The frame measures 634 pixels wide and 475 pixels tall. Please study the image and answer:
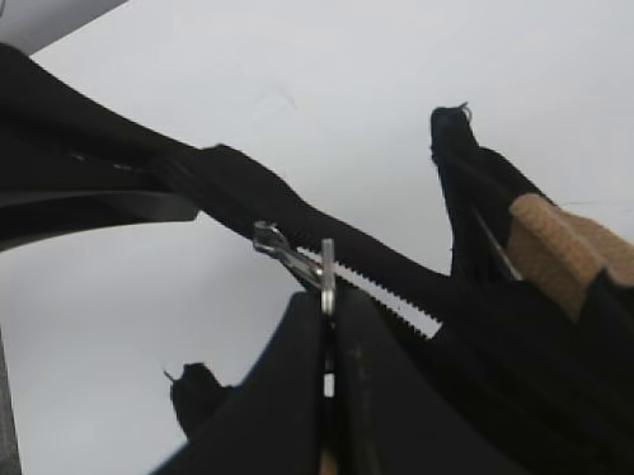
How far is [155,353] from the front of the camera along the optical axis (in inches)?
14.94

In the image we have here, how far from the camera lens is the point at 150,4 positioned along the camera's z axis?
56.3 centimetres

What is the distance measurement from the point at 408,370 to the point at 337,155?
324mm

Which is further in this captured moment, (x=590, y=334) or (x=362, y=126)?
(x=362, y=126)

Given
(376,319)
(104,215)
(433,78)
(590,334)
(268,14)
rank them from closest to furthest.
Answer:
(376,319), (590,334), (104,215), (433,78), (268,14)

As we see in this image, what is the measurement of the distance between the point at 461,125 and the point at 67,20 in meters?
0.598

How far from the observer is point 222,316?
1.233 feet

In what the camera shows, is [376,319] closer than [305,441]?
No

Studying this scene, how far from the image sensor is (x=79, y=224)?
210mm

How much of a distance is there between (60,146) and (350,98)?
0.856ft

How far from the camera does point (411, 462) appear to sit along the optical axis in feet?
0.224

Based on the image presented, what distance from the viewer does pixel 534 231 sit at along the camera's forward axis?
14.5cm

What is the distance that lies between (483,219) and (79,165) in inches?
4.83

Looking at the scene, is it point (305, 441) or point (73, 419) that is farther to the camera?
point (73, 419)

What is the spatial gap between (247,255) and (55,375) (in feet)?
0.461

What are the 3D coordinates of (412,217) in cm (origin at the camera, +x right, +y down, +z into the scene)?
(5.6, -1.2, 36.4)

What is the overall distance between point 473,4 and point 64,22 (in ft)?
1.419

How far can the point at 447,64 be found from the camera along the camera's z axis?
0.410 metres

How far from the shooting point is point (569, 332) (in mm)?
141

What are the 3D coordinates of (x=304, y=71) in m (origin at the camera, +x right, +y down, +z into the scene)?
(-0.009, -0.122, 0.453)

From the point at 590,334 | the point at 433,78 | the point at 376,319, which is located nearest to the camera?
the point at 376,319

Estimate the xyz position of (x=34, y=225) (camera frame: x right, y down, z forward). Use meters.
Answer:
(-0.091, -0.004, 0.207)

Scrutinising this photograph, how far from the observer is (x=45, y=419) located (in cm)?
38.8
